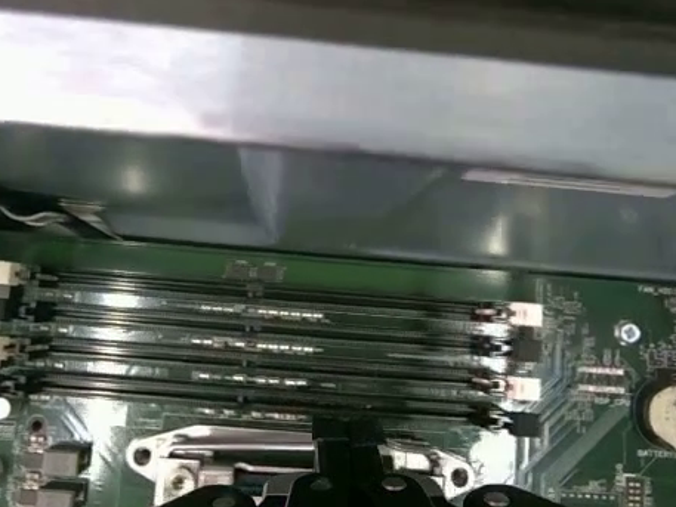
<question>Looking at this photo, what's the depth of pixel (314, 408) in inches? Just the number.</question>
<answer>7.0</answer>
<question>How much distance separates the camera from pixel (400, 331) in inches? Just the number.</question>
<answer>7.2</answer>
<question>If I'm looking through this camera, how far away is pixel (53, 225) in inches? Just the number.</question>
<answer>6.8</answer>
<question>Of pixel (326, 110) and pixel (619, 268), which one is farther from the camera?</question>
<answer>pixel (619, 268)</answer>
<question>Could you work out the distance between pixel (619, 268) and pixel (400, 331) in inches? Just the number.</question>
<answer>2.7</answer>
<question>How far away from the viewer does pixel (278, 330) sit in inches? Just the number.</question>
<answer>7.1</answer>
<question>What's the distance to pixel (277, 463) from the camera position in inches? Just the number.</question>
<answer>6.8</answer>
